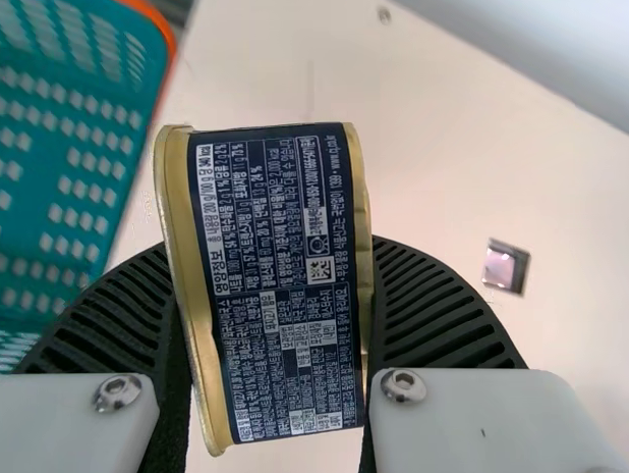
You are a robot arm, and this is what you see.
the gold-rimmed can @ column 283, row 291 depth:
4 inches
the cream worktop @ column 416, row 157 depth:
16 inches
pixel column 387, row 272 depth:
4 inches
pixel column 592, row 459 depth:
2 inches
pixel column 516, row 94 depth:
18 inches
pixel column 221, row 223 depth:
4 inches
